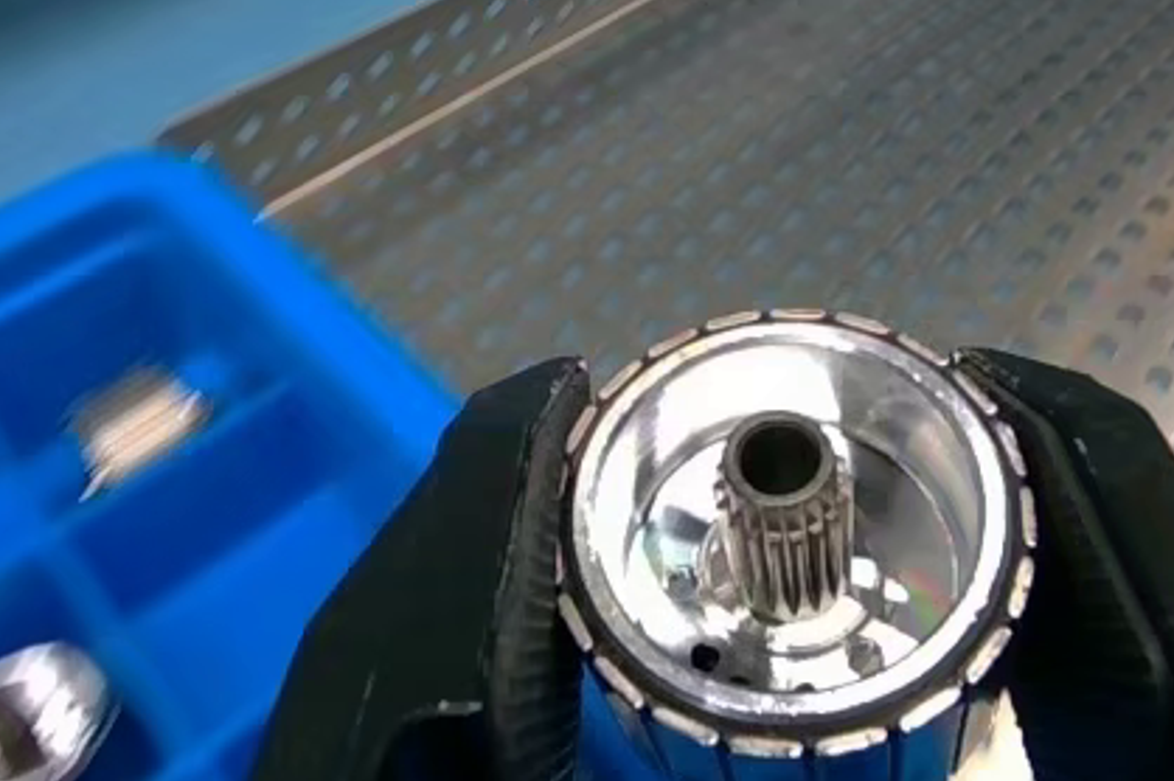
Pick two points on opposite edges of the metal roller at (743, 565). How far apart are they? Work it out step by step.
Physical size ≈ 3.4 cm
Edge pixels: (562, 551), (1030, 588)
Size in pixels = √((1030 − 562)² + (588 − 551)²) = 469 px
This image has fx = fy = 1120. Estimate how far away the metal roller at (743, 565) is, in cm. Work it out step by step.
Depth = focal length × physical size / size in pixels = 1120 × 3.4 / 469 = 8.1 cm
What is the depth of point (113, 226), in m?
0.258
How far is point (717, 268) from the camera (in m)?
0.303
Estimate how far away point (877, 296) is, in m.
0.293
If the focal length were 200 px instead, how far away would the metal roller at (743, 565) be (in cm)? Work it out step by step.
Depth = focal length × physical size / size in pixels = 200 × 3.4 / 469 = 1.4 cm
